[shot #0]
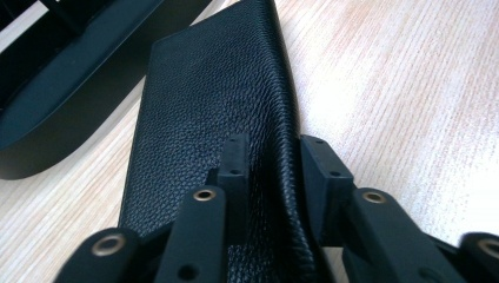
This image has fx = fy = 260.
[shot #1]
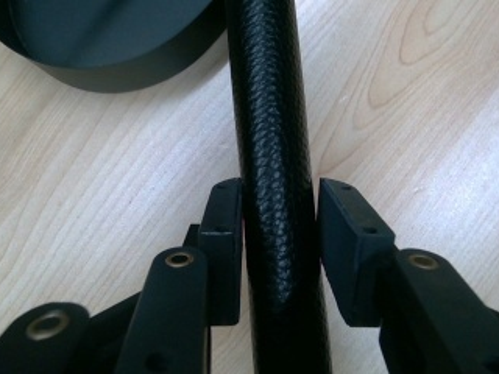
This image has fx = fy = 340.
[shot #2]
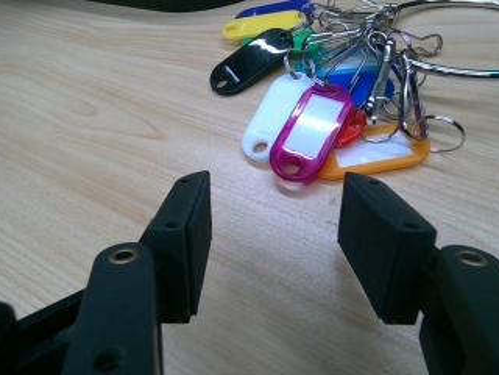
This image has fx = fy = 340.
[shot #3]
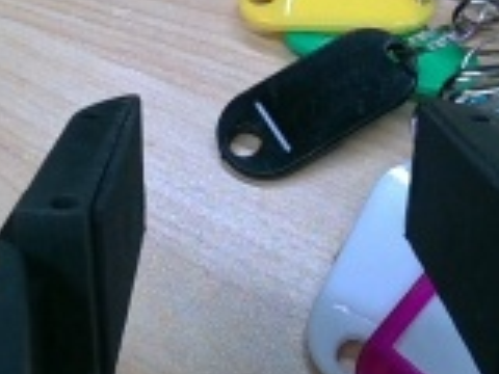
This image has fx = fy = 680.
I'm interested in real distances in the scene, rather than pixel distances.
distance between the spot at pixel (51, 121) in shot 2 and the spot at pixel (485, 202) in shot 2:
20.6 cm
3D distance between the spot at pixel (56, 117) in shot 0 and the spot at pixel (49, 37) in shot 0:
15.6 cm
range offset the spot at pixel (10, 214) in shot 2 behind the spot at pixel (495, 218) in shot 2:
3.9 cm
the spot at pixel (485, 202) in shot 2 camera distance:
11.7 cm
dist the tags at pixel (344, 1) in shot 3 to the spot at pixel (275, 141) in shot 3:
4.3 cm
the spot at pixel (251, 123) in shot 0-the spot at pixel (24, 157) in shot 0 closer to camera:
the spot at pixel (251, 123) in shot 0
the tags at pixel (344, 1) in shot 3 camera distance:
16.3 cm
